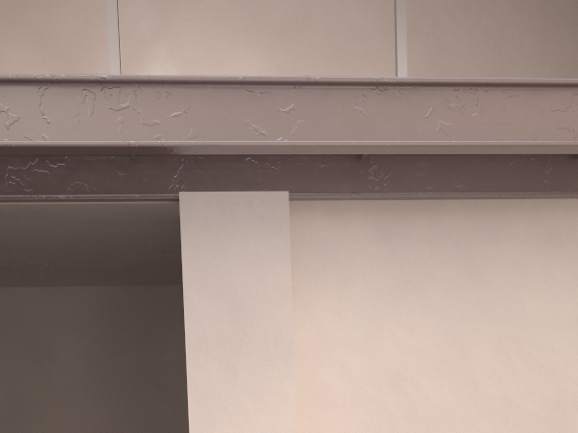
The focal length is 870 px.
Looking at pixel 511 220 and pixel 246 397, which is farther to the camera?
pixel 511 220

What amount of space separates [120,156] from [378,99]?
1.09 m

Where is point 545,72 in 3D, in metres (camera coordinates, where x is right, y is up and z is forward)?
(1.55, 0.83, 5.70)

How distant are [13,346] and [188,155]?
9.04ft

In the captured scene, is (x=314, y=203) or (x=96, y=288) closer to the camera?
(x=314, y=203)

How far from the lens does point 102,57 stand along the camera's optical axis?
215 inches

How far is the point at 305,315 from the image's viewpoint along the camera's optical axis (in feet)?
11.3

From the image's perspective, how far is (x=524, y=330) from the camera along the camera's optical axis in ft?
11.5

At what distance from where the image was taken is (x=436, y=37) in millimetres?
5672

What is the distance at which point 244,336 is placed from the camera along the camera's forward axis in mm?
3223

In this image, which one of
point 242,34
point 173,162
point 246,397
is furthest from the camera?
point 242,34

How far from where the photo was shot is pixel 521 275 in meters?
3.56

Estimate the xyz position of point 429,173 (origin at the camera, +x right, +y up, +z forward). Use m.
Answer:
(0.55, 0.16, 3.59)

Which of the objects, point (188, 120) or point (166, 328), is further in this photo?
point (166, 328)

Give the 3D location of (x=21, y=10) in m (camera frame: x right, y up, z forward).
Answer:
(-1.50, 1.11, 5.46)

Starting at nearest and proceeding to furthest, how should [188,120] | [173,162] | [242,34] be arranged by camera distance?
[188,120], [173,162], [242,34]

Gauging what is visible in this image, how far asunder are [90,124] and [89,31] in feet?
9.33

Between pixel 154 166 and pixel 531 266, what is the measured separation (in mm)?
1529

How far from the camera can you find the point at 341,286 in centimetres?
348

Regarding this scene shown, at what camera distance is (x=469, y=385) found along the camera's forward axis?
3.45 metres

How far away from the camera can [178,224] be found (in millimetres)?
3887

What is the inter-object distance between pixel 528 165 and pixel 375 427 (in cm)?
120

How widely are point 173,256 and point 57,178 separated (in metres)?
1.33
